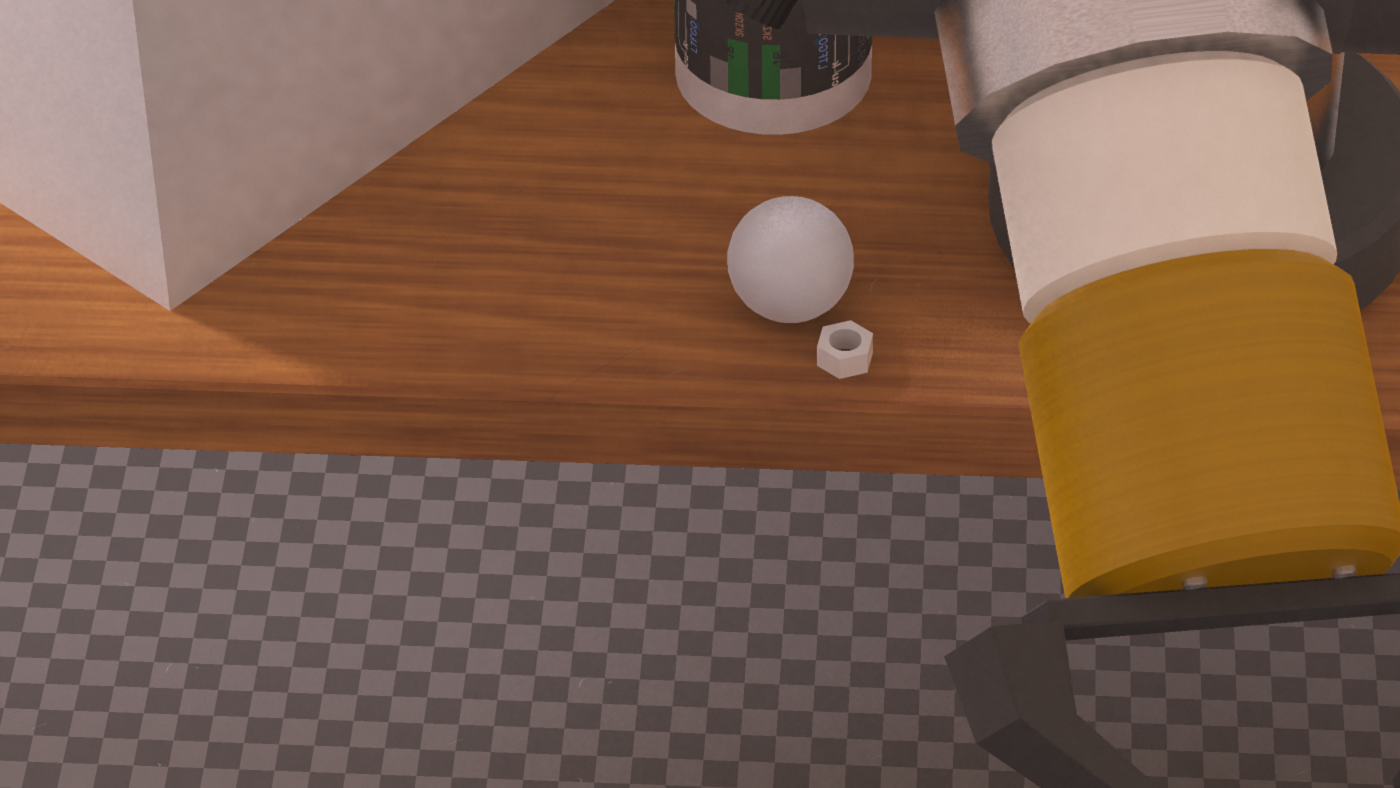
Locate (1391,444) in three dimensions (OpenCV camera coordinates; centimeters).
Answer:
(21.4, 1.6, 141.7)

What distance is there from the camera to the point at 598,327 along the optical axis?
1.447 metres

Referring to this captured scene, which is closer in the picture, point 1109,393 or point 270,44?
point 1109,393

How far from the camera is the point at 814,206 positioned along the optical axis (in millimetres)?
1431

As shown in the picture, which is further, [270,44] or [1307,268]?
[270,44]

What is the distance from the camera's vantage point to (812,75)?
150.1 cm

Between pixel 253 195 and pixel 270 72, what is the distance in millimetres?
45

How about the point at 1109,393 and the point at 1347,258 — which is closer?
the point at 1109,393

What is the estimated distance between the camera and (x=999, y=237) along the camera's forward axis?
57.69 inches

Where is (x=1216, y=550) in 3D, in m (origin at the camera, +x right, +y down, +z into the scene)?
(0.101, 0.031, 0.898)

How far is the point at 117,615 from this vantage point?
2358 millimetres

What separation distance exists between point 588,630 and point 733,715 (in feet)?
0.313

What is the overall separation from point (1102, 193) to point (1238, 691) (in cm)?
141.6

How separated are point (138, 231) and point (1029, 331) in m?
0.566

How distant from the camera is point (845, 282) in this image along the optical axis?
4.701 ft

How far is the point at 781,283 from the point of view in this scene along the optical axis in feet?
4.665

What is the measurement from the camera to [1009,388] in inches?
56.09
